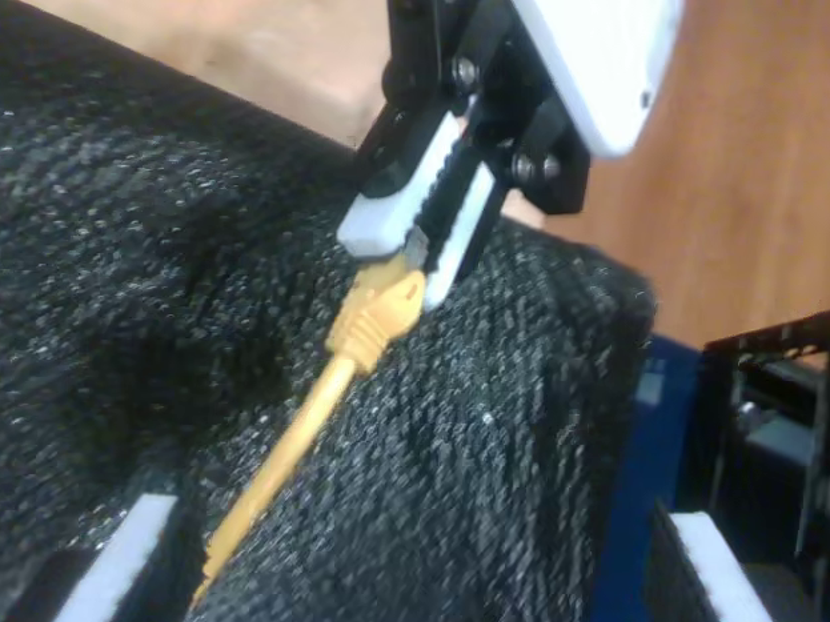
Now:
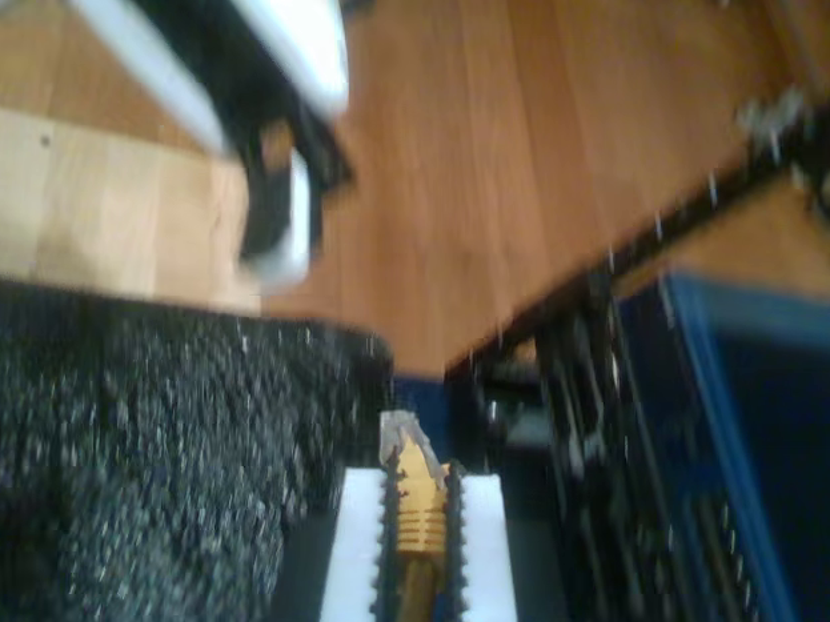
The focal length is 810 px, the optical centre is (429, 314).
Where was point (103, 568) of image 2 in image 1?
[342, 431]
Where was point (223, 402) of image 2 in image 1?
[485, 314]
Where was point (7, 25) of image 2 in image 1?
out of view
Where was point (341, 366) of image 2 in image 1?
[604, 308]
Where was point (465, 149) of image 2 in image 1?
[780, 92]
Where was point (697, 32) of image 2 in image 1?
out of view
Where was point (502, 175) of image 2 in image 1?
[813, 130]
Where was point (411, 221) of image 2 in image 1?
[694, 156]
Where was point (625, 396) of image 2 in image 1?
out of view
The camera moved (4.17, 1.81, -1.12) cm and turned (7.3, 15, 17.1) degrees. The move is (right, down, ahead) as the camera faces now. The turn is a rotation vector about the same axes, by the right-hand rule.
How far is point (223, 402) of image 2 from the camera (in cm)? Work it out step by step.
Same point in image 1: (485, 314)
Lens distortion: small
With the camera's turn undone = (485, 314) rotated by (-7.3, -15, -17.1) degrees = (287, 433)
Parallax in x = 287 − 223 = 64 px
Pixels from centre = 287 − 429 = -142 px
Depth = (focal length × move right − pixels from centre × move ahead) ÷ parallax = (810 × 4.17 − (-142) × (-1.12)) ÷ 64 = (3377.7 − 159.04) ÷ 64 = 3218.66 ÷ 64 = 50.3 cm
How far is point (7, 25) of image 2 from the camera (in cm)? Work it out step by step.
Same point in image 1: out of view, so can't triangulate
Estimated depth ≈ 127.0 cm
